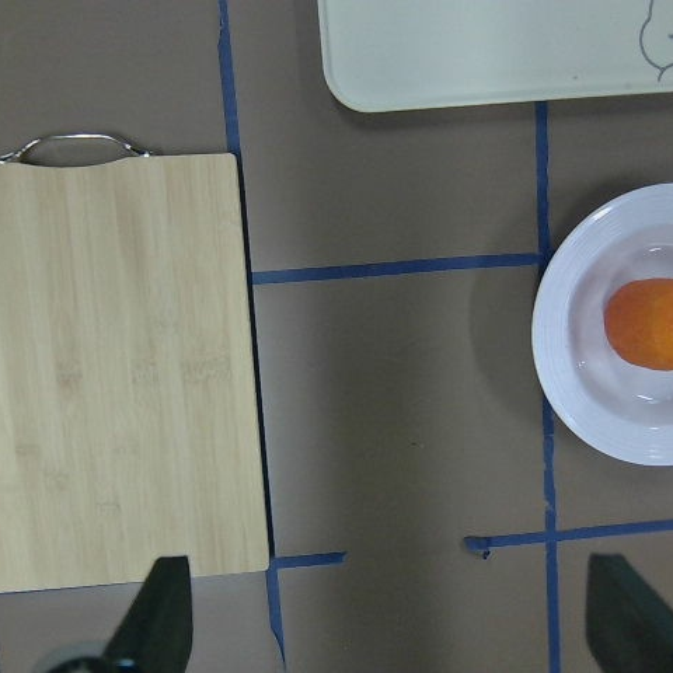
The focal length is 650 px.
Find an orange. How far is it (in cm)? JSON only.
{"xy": [658, 318], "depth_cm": 46.9}
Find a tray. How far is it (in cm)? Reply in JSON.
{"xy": [396, 55], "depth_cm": 49.4}
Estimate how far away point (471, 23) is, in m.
0.494
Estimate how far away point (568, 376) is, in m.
0.516
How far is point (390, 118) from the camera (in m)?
0.503
